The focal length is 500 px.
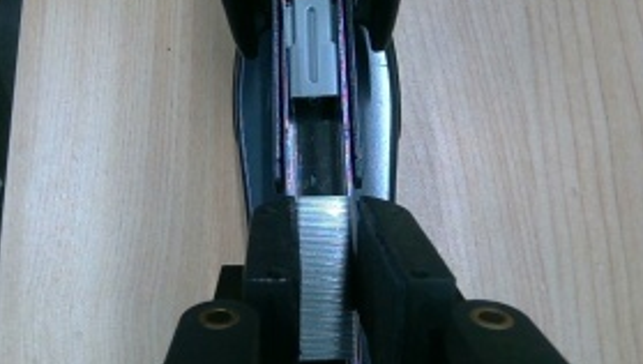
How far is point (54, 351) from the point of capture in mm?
153

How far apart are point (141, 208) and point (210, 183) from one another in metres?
0.025

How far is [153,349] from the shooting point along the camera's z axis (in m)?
0.153

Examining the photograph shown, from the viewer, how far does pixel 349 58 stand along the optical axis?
13.3cm

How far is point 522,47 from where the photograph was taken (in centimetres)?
17.8

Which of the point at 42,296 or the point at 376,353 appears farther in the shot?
the point at 42,296

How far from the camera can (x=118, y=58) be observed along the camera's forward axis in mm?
179

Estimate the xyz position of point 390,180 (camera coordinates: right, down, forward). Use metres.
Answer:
(0.020, 0.000, 0.152)

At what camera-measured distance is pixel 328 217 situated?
0.337 feet

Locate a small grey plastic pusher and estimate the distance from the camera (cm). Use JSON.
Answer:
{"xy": [312, 49], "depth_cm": 13.2}

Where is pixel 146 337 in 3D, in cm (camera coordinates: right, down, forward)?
(-5.6, 5.0, 15.4)

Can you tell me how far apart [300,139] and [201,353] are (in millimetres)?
70

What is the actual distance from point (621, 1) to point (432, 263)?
153 millimetres

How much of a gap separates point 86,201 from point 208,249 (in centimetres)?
4.6

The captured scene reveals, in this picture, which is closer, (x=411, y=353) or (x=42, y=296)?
(x=411, y=353)

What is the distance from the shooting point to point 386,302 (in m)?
0.080

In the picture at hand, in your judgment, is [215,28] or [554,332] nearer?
[554,332]

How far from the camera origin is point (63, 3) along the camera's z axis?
0.185 meters
